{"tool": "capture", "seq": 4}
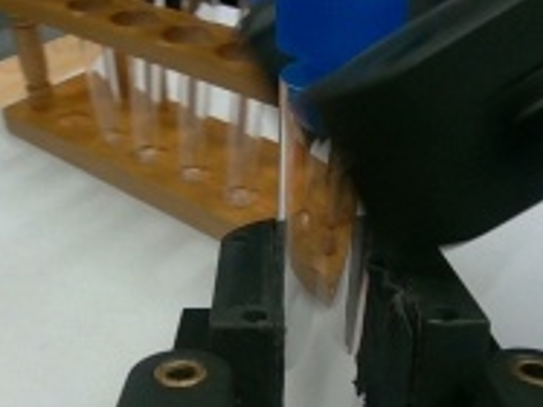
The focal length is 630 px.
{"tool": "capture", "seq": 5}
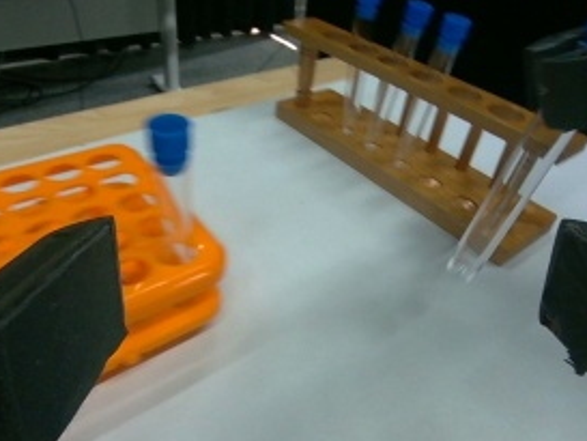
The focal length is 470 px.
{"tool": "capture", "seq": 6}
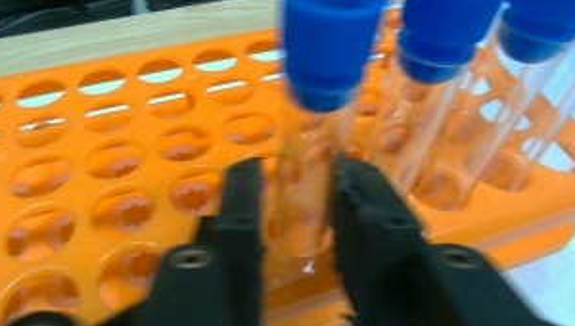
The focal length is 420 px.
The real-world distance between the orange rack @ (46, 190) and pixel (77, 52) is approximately 21.0 cm.
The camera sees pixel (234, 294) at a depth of 7.6 cm.
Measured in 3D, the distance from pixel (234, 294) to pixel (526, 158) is 10.1 cm.
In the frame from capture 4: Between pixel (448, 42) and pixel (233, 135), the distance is 23.5 cm.
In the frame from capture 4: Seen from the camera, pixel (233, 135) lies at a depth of 31.0 cm.
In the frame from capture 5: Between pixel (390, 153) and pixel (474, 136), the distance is 6.3 cm.
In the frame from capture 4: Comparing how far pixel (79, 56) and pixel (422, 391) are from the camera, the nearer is pixel (422, 391).
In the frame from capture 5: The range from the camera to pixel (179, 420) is 20.2 cm.
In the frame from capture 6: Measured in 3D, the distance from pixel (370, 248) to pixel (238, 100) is 9.8 cm.
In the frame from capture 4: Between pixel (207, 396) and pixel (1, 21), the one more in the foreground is pixel (207, 396).
